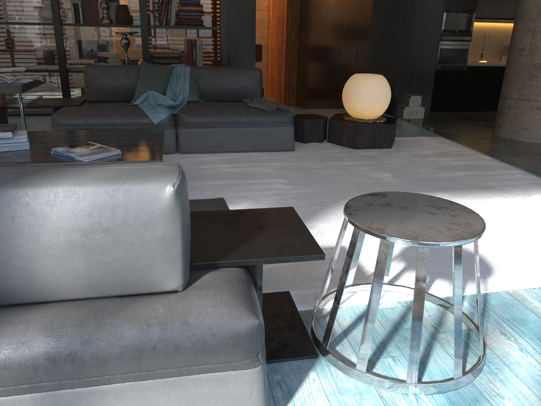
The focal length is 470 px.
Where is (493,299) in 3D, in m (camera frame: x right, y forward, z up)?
(0.93, 1.96, -0.40)

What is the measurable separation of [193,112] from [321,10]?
4849 mm

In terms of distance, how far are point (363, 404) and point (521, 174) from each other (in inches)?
118

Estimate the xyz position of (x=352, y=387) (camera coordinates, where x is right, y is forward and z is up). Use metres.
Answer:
(0.26, 1.46, -0.57)

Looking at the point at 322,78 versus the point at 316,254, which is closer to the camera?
the point at 316,254

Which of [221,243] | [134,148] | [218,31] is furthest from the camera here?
[218,31]

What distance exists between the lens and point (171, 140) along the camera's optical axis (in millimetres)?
3999

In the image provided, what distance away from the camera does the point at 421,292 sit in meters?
1.38

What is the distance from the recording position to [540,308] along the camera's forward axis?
191 cm

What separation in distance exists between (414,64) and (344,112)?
1.13 m

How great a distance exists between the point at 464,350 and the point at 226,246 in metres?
0.92

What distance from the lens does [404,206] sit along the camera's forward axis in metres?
1.61

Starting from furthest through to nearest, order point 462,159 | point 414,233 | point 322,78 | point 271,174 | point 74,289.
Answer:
point 322,78, point 462,159, point 271,174, point 414,233, point 74,289

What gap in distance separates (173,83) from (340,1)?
3.86m

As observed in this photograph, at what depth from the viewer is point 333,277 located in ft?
6.90

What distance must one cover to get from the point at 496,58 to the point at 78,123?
965 cm

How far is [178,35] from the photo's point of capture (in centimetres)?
611

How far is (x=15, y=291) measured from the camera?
115cm

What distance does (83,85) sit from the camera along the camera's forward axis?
6.10 meters

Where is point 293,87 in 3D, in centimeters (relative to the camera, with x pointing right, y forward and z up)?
(48, 976, 240)

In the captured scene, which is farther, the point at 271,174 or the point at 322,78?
the point at 322,78

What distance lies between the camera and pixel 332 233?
2541mm

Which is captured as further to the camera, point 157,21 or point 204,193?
point 157,21
